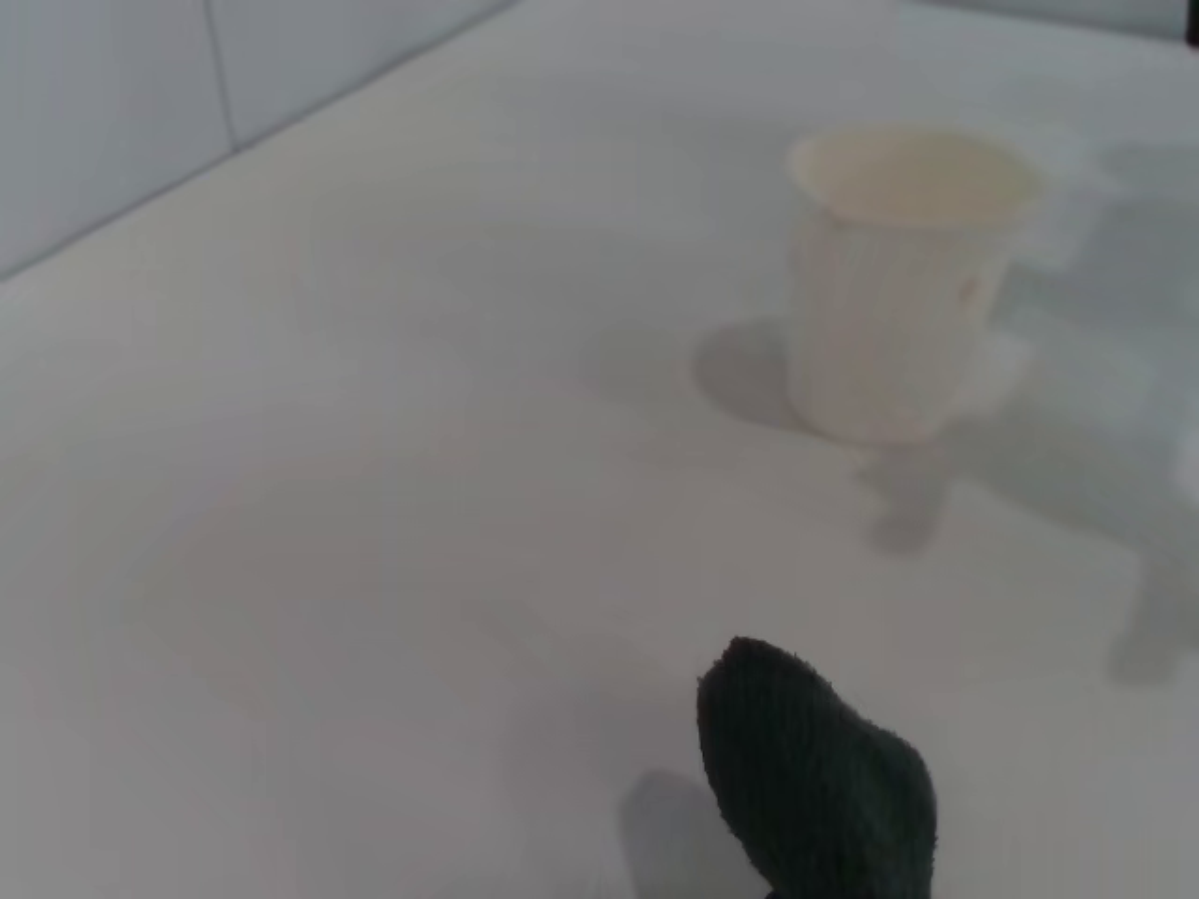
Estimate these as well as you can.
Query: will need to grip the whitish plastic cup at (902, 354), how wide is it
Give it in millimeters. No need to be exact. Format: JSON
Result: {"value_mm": 56}
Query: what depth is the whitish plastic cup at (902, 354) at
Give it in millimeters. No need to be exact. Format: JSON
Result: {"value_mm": 330}
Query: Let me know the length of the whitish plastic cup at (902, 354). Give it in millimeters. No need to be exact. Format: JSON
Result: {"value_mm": 95}
